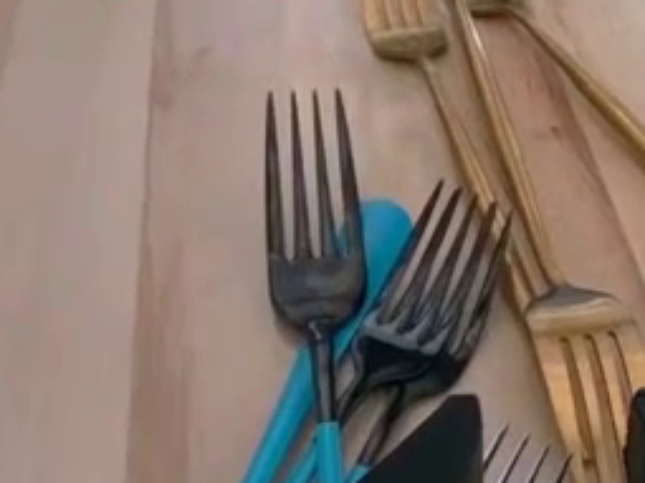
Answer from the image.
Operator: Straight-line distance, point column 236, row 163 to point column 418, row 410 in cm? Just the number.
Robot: 10.1
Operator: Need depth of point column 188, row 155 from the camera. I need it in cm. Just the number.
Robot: 26.3
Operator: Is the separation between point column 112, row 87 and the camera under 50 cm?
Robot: Yep
